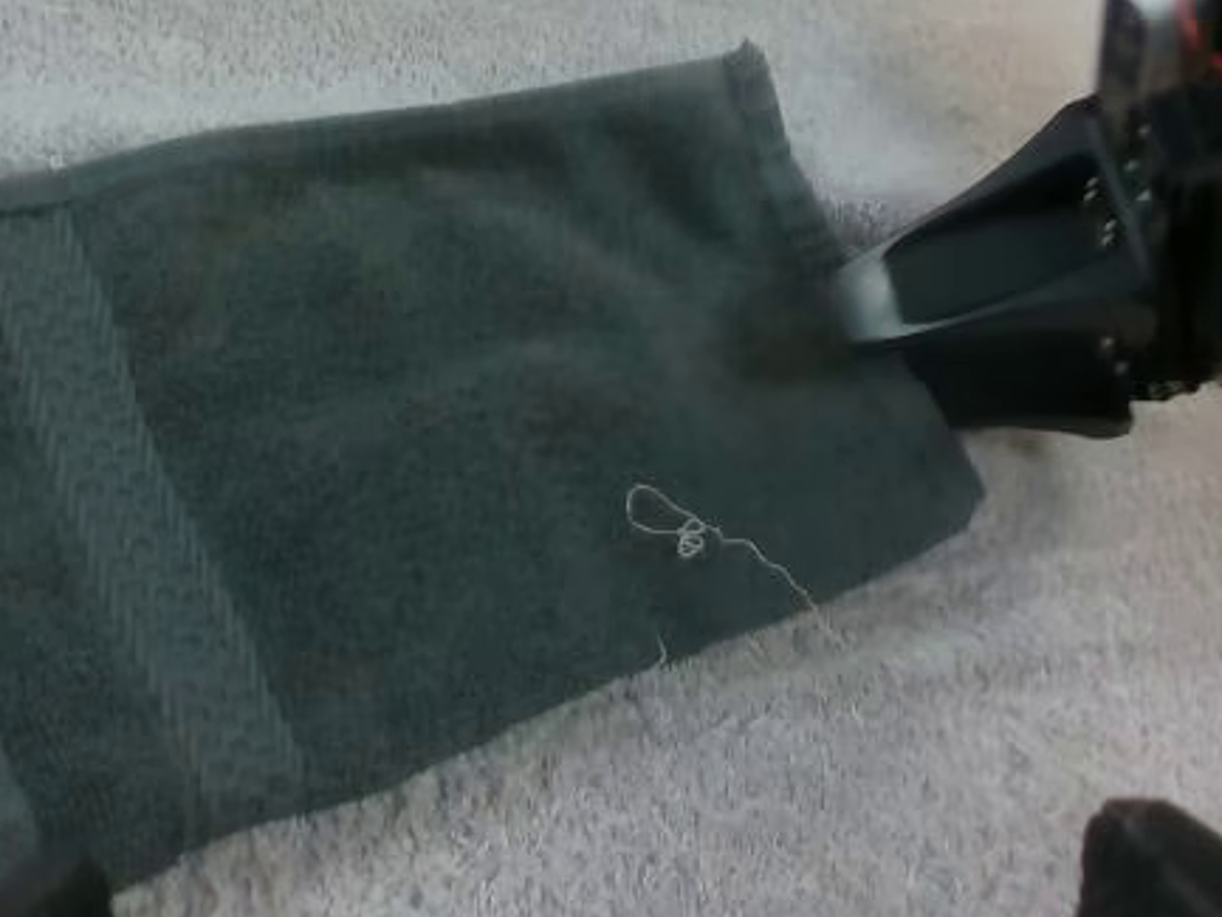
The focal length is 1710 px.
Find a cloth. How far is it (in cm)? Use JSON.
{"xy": [213, 461], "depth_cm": 37.5}
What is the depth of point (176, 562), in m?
0.36
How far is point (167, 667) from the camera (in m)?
0.35
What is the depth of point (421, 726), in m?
0.37
